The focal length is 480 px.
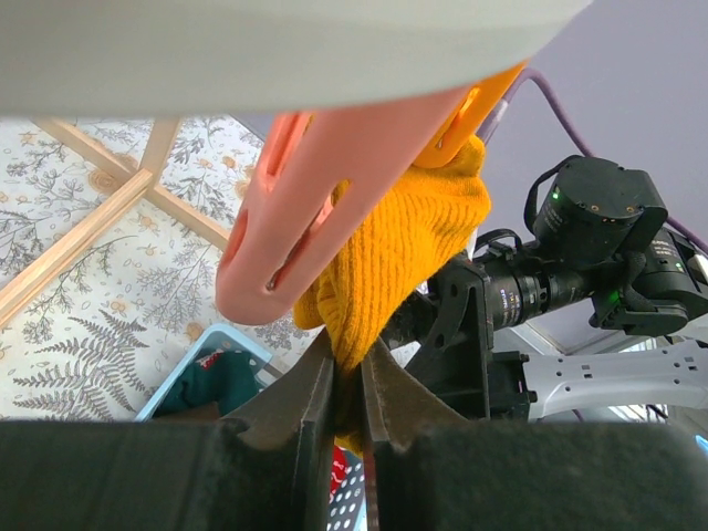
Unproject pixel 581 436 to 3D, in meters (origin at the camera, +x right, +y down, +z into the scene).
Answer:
(0.016, 0.012, 0.033)

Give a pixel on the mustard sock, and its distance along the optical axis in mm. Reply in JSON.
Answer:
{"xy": [399, 260], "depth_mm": 121}

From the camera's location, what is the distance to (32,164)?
0.516 metres

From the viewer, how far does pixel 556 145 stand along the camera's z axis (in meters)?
0.682

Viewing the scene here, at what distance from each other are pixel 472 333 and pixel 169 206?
1.382ft

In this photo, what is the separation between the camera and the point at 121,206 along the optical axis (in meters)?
0.508

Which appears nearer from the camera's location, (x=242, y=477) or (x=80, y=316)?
(x=242, y=477)

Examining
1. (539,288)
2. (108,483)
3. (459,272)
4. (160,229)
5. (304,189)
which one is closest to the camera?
(108,483)

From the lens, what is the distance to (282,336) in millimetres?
575

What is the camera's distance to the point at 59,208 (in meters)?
0.506

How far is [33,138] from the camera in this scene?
532 mm

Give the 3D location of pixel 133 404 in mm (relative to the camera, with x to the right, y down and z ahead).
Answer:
(-207, 131, 444)

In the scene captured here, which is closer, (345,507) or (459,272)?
(459,272)

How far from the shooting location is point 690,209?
0.673m

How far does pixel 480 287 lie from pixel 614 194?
11.1 cm

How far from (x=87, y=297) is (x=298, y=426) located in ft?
1.561

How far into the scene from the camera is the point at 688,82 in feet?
1.907

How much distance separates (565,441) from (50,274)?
517mm
